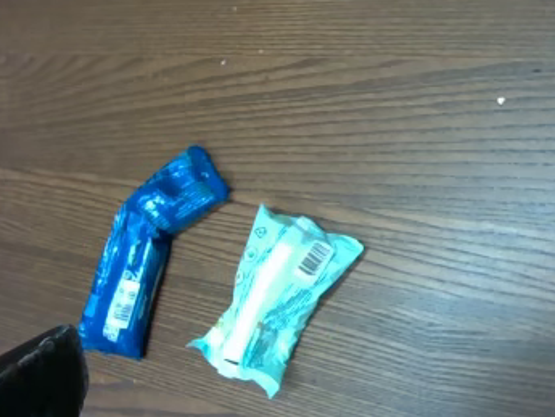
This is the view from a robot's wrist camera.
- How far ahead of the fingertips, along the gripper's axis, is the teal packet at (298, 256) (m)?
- Roughly 0.233 meters.
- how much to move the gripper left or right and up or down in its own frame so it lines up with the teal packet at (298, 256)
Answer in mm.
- It's 27 millimeters to the left and 139 millimeters down in the gripper's frame.
